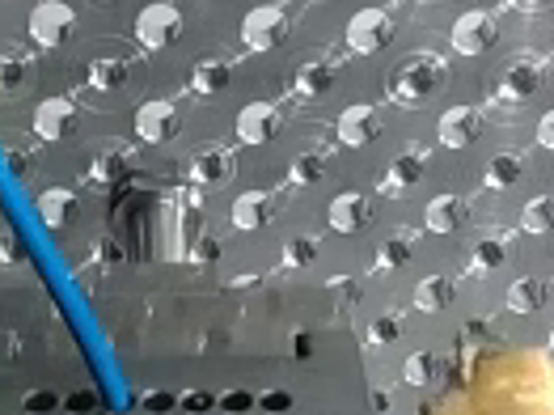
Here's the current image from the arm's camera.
Prompt: the depth at pixel column 526, row 2 in cm?
Response: 24.2 centimeters

Prompt: Between pixel column 95, row 408 and pixel column 205, row 235, which is further from where the shot was taken?
Response: pixel column 205, row 235

Prompt: Which is closer: pixel column 547, row 14, pixel column 331, row 374?
Response: pixel column 331, row 374

